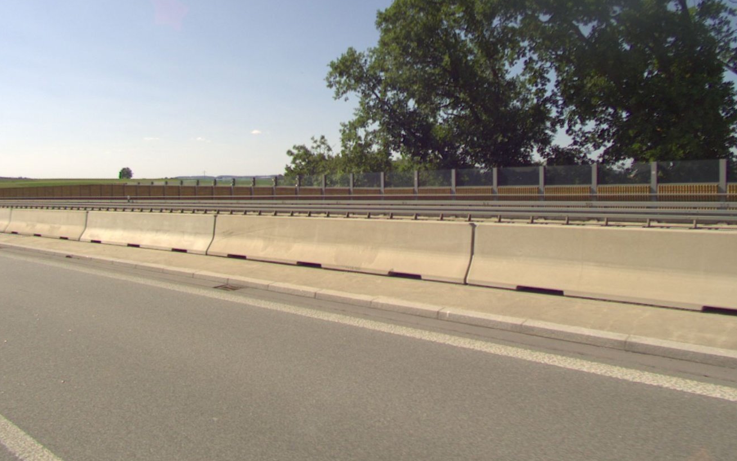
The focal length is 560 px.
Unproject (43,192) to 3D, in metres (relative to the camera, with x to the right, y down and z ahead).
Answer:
(-31.90, -3.64, 53.91)

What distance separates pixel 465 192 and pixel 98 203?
32.5m

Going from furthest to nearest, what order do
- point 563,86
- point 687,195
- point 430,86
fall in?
point 563,86 > point 430,86 > point 687,195

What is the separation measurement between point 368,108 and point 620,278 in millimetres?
28398

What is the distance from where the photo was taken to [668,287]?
20.1ft

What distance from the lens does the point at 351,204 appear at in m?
26.9

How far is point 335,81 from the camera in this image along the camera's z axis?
3157 centimetres

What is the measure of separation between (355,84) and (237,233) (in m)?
22.7

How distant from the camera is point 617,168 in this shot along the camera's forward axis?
29.5 metres

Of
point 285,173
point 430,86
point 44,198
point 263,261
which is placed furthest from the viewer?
point 285,173

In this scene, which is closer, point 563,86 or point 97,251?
point 97,251

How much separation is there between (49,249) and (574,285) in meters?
13.3

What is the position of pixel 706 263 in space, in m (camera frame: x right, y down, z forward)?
(3.49, 0.32, 5.98)

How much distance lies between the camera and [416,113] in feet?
99.7

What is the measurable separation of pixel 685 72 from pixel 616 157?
18.1 ft

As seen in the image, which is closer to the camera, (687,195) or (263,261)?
(263,261)

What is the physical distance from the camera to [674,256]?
20.2 feet

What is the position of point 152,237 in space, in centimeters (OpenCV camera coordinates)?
(-503, 14, 1297)

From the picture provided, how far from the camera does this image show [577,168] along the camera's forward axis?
30.8 meters

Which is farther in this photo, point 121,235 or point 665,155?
point 665,155

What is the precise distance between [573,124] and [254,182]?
19082 millimetres

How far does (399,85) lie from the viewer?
1130 inches

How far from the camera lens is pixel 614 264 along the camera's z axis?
654 cm
